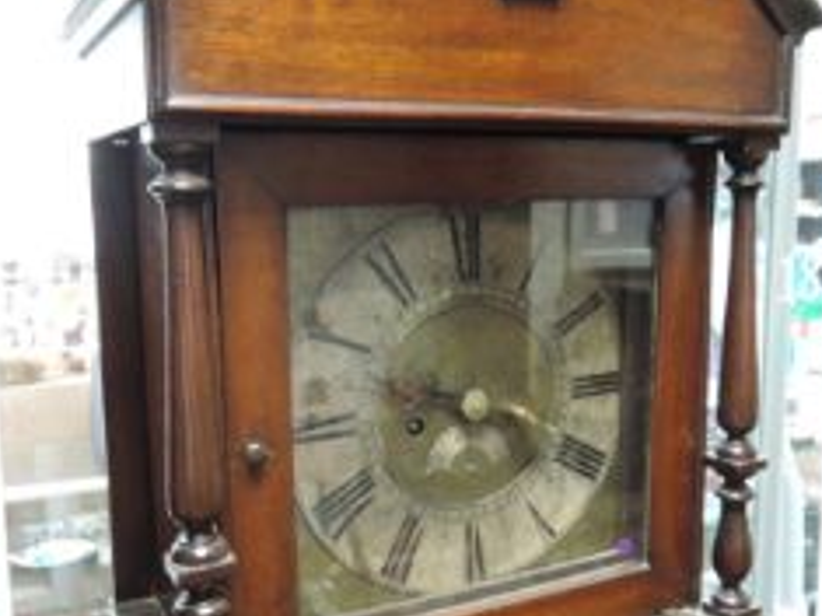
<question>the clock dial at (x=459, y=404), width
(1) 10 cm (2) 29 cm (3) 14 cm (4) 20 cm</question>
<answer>2</answer>
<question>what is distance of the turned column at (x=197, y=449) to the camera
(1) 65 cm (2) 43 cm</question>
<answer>1</answer>
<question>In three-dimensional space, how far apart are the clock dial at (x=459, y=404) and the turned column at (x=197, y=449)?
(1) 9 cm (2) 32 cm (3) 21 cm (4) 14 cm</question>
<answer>3</answer>
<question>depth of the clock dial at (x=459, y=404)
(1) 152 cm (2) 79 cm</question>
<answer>2</answer>
